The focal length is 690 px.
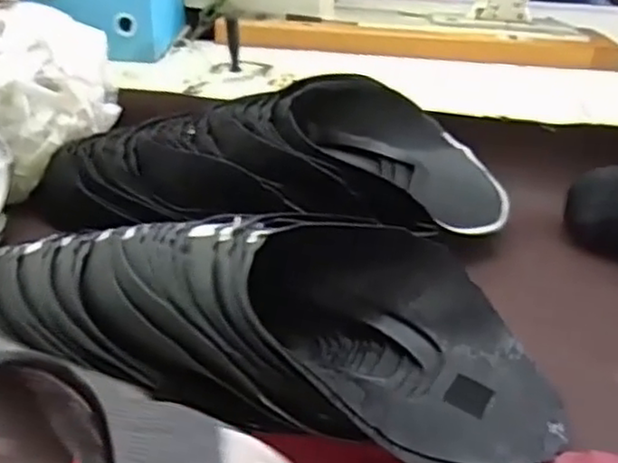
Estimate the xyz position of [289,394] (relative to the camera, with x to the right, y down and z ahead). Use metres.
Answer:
(-0.012, 0.098, 0.417)

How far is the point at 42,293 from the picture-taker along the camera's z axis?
46.9cm

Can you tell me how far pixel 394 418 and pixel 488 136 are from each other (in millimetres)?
414

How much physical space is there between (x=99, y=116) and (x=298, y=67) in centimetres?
24.8

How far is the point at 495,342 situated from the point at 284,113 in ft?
0.884

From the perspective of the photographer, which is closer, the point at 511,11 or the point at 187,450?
the point at 187,450

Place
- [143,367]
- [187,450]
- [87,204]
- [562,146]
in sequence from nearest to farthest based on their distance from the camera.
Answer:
1. [187,450]
2. [143,367]
3. [87,204]
4. [562,146]

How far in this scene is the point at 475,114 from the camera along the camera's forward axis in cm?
75.6

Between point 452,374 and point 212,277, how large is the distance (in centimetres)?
17.9

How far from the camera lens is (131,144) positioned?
25.65 inches

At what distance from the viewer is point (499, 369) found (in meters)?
0.486

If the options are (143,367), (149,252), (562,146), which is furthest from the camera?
(562,146)

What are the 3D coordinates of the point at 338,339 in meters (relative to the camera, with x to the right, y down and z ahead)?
(0.023, 0.082, 0.524)

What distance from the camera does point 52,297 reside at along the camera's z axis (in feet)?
1.527

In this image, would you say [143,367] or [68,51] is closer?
[143,367]

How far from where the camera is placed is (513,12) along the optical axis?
95.5 cm

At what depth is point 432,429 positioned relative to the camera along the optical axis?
43.1cm

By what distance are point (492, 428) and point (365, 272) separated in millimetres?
156

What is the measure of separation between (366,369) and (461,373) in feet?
0.218

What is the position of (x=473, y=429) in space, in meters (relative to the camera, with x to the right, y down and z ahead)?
(0.106, 0.127, 0.439)

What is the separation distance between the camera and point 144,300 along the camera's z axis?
1.463 feet

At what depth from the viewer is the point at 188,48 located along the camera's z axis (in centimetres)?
90.6

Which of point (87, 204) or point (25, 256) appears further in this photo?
point (87, 204)
